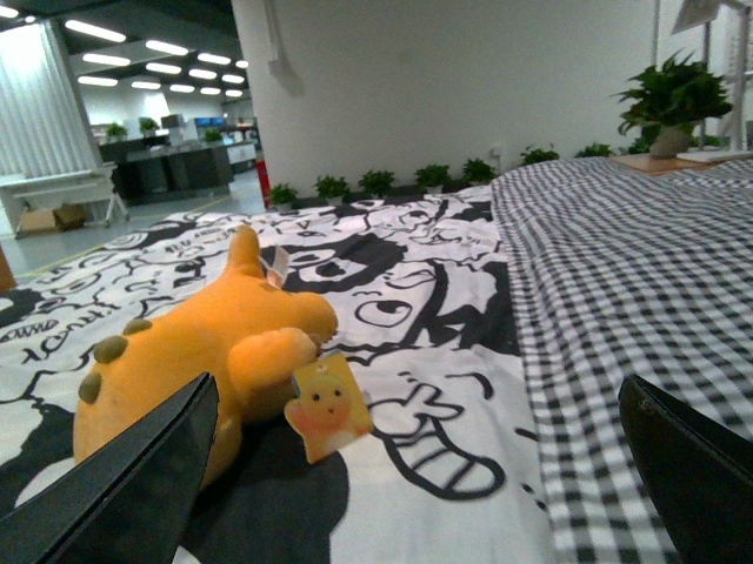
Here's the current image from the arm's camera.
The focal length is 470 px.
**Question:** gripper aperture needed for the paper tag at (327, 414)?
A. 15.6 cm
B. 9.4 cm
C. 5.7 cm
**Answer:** C

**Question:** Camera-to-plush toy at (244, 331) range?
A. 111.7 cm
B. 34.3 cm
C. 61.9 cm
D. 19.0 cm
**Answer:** B

